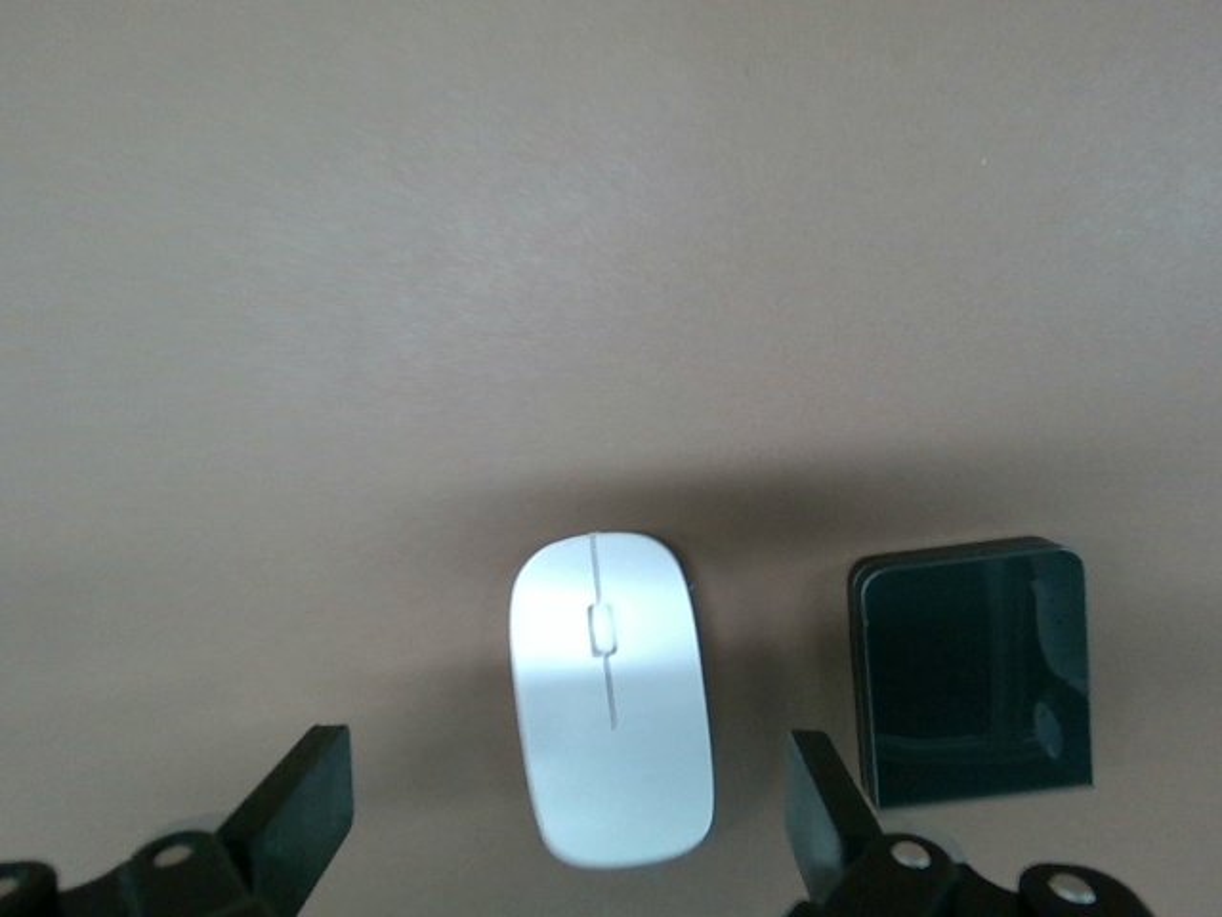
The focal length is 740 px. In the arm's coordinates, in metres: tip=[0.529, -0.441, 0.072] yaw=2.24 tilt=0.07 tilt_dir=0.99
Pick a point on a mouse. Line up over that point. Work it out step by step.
Mouse: pixel (604, 648)
Going straight down, the gripper lands at: (579, 634)
Offset right in the picture ≈ 0.008 m
Offset up in the picture ≈ -0.004 m
Picture right, in the arm's axes = (cos(yaw), sin(yaw)) = (cos(2.24), sin(2.24)) = (-0.620, 0.784)
Picture up, in the arm's axes = (-sin(yaw), cos(yaw)) = (-0.784, -0.620)
Move = offset right · picture right + offset up · picture up = 0.008 · (-0.620, 0.784) + (-0.004) · (-0.784, -0.620) = (-0.002, 0.009) m
New position = tip + move = (0.529, -0.441) + (-0.002, 0.009) = (0.527, -0.432) m
Distance to move = √((-0.002)² + 0.009²) = 0.009 m
Already lined up (within 0.02 m)? 0.009 < 0.02, so yes
